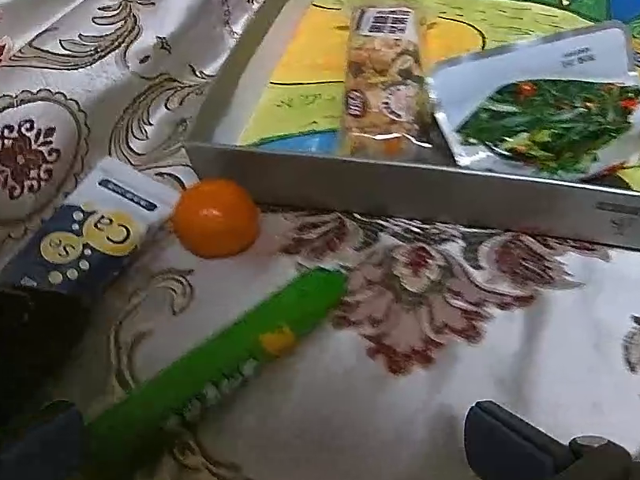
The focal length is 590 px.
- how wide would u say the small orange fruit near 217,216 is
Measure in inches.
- around 1.4 inches
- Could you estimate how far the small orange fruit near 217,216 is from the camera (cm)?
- around 22.8 centimeters
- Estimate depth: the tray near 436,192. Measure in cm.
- around 21.9 centimeters
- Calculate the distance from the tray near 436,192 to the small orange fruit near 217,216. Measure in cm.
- around 8.5 centimeters
